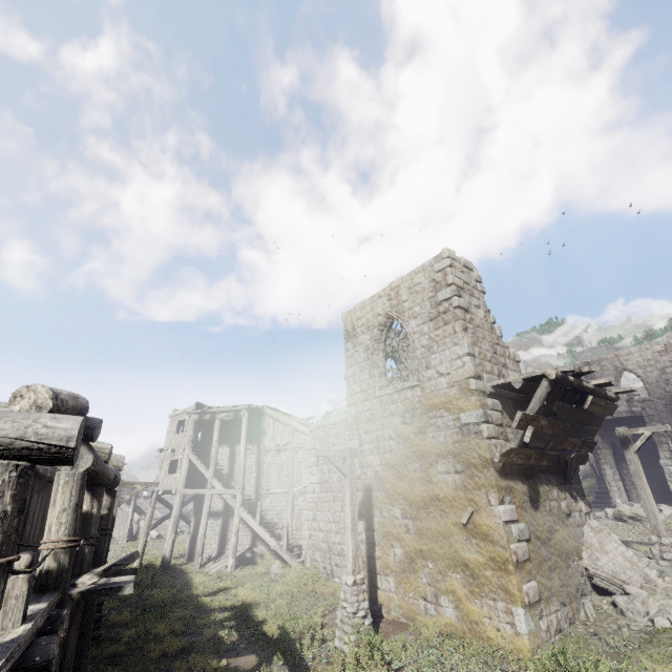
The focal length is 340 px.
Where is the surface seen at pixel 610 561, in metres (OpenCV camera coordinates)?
(8.39, 6.88, 10.27)

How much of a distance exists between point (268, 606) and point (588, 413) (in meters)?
13.8

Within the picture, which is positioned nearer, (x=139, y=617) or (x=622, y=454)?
(x=139, y=617)

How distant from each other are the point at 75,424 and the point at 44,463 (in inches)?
18.9

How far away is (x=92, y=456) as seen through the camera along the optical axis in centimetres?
592

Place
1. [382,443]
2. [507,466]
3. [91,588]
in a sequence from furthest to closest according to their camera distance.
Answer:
[382,443]
[507,466]
[91,588]

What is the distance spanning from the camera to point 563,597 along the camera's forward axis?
8930 millimetres

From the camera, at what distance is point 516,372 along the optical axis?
12.1m

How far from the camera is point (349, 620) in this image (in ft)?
30.3

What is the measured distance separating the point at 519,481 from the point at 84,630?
11554 millimetres

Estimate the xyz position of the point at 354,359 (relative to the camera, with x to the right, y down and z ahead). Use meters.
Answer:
(0.81, 1.04, 14.77)

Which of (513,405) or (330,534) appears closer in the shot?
(513,405)

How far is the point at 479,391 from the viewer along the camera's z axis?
10.0 m

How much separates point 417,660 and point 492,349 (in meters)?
8.79

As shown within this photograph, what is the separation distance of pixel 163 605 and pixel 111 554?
17.0 m

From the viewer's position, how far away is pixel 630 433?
12367 millimetres

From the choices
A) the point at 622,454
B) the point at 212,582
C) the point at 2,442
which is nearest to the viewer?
the point at 2,442

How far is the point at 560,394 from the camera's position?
948 cm

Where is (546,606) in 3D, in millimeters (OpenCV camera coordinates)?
(5238, 6727, 8359)

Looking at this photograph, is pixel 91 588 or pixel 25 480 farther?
pixel 91 588

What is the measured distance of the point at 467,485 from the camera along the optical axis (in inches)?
371

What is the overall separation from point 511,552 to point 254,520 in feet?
55.2

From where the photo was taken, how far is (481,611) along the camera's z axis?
8398 mm
